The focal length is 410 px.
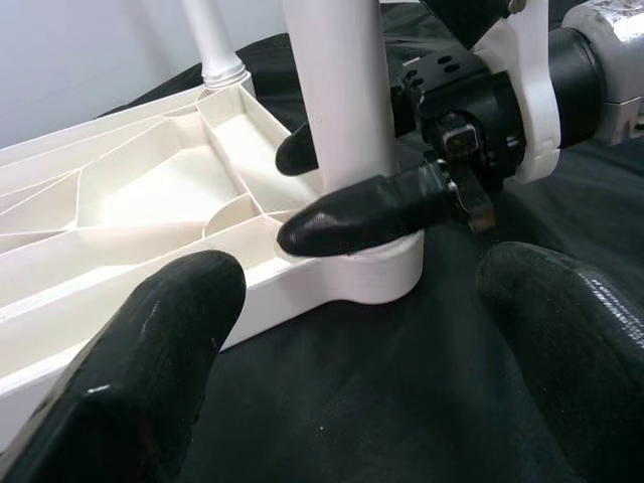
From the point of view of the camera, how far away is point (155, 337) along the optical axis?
6.4 centimetres

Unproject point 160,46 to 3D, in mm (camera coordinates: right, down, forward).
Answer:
(-223, -262, 562)

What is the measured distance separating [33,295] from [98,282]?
6.8cm

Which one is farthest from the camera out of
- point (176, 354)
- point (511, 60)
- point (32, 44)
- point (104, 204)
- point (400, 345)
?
point (32, 44)

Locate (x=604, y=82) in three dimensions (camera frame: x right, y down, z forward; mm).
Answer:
(101, -57, 150)

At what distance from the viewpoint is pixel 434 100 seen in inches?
6.32

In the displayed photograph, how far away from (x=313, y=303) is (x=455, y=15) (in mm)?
138

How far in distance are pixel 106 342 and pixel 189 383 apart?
17mm

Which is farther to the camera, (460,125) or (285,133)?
(285,133)

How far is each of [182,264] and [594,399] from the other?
0.077 meters

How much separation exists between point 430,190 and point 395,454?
98 millimetres

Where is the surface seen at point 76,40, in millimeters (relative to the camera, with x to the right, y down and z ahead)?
(-296, -237, 493)

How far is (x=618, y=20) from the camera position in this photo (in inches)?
5.63

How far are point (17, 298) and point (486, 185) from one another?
10.01 inches

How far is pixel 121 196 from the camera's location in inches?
12.61

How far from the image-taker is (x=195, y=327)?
0.246 ft

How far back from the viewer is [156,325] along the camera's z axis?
66 mm

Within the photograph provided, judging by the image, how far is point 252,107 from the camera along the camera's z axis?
14.86 inches

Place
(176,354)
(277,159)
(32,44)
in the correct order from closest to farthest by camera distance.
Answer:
(176,354)
(277,159)
(32,44)

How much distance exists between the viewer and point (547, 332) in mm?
76

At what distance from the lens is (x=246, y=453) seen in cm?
16.3

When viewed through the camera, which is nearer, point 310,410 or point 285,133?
point 310,410
